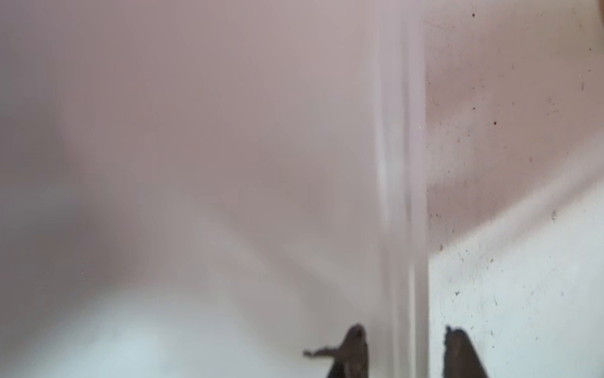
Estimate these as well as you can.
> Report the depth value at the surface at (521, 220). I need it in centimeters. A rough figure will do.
Looks like 20 cm.
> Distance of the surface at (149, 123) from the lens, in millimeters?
I'd say 107 mm.
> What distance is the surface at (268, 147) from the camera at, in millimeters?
It's roughly 123 mm from the lens.
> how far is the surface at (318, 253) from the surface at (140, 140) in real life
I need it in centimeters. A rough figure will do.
About 6 cm.
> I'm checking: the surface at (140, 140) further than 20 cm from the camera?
No
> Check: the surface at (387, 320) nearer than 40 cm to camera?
Yes
